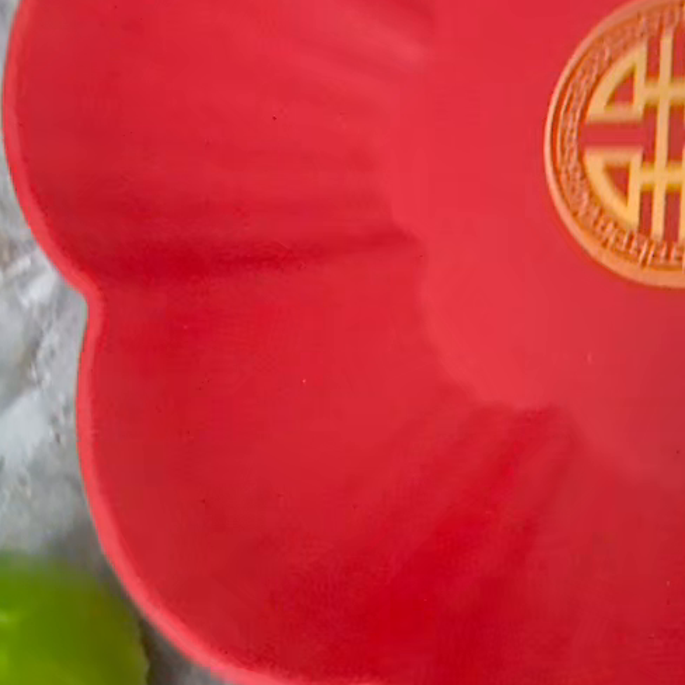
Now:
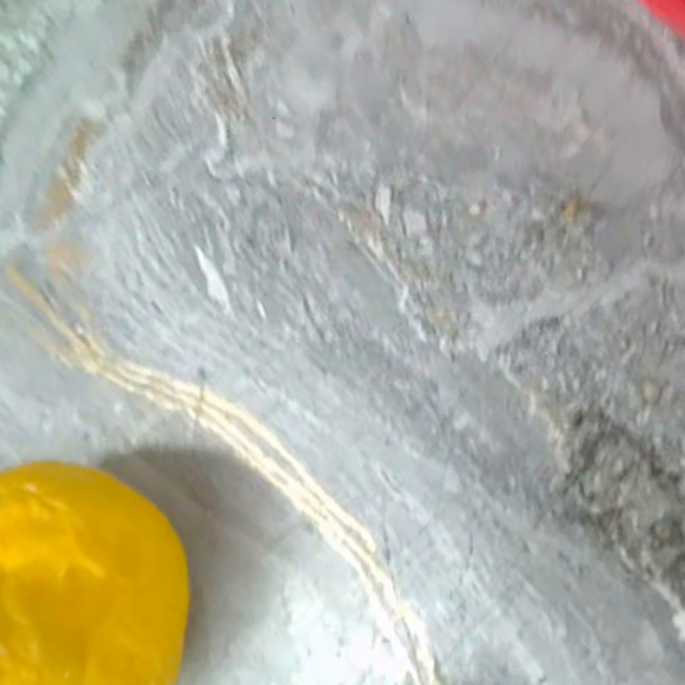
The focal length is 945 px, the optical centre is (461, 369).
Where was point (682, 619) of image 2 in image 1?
out of view
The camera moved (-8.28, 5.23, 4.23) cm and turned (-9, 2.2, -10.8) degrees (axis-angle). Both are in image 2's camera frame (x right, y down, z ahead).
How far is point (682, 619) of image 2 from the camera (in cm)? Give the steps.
Match in image 1: out of view, so can't triangulate
Depth by eye ≈ 16.8 cm
